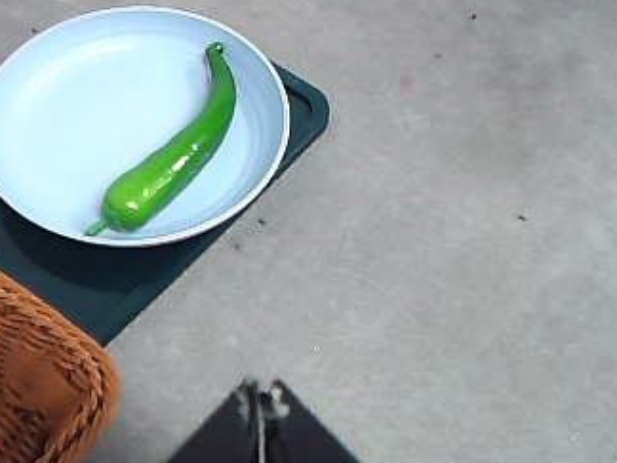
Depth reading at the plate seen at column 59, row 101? 58.6 cm
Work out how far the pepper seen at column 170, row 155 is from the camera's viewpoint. 54.1 cm
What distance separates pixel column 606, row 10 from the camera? 67.2 cm
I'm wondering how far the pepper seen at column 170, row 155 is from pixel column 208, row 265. 7.6 cm
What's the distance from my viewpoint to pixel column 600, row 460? 47.1 cm
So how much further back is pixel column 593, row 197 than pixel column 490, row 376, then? 7.7 cm
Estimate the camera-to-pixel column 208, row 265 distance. 52.3 cm
